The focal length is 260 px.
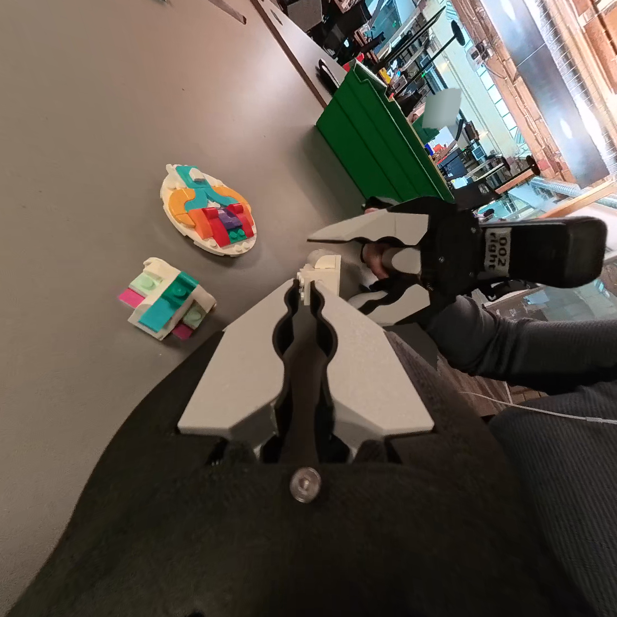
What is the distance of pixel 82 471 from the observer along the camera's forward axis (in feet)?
0.284

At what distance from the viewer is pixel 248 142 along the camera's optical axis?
0.859 ft

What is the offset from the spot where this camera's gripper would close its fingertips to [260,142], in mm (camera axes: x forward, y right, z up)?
(128, -52, 165)

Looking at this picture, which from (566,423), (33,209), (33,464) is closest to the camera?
(33,464)

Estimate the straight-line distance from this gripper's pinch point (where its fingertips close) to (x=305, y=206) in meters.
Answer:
0.171

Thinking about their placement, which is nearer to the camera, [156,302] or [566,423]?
[156,302]

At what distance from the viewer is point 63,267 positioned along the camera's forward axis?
0.108 metres

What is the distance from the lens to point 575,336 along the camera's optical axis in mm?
333

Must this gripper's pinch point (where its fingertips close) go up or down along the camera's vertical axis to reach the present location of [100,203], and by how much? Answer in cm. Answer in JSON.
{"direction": "up", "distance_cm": 3.7}

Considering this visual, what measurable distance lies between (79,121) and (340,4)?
15.383 ft

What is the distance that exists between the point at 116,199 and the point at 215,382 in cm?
12.4

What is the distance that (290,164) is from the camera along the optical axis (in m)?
0.312

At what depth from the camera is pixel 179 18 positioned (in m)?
0.271

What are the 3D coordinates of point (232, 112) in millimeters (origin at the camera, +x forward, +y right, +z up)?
(266, -78, 201)

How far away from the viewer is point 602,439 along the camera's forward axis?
0.739ft

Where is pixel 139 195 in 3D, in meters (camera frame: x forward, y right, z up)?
(0.147, -0.096, 0.064)

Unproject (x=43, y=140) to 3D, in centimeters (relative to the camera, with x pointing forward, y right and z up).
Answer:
(12.3, -12.6, 8.0)

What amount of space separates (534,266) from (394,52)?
180.8cm

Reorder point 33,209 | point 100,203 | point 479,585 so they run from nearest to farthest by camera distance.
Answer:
point 479,585 < point 33,209 < point 100,203

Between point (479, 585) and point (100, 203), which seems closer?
point (479, 585)

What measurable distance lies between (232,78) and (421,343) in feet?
1.320

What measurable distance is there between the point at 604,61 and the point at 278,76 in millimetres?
6185

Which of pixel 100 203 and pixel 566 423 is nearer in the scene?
pixel 100 203

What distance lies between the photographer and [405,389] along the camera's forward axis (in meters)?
0.074

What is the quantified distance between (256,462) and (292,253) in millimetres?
194

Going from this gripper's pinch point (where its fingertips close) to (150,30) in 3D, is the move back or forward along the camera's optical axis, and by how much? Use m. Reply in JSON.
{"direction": "forward", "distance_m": 0.073}

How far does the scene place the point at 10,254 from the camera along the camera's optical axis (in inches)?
3.84
